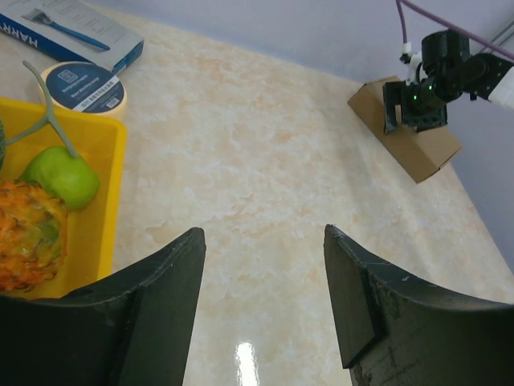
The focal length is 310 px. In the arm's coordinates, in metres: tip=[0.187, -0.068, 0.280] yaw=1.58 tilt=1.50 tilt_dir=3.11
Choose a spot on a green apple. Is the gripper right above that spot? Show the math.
Green apple: pixel (59, 177)
Where the gripper would land: (163, 337)
Offset right in the picture ≈ -0.143 m
Offset up in the picture ≈ 0.130 m
Picture right, in the arm's axes = (cos(yaw), sin(yaw)) = (cos(1.58), sin(1.58)) = (-0.009, 1.000)
Picture up, in the arm's axes = (-sin(yaw), cos(yaw)) = (-1.000, -0.009)
Move = offset right · picture right + offset up · picture up = -0.143 · (-0.009, 1.000) + 0.130 · (-1.000, -0.009) = (-0.129, -0.144) m
Target = tip + move = (0.187, -0.068) + (-0.129, -0.144) = (0.058, -0.212) m
Length of the move = √((-0.129)² + (-0.144)²) = 0.193 m
Lined up (within 0.02 m)? 0.193 ≥ 0.02, so no
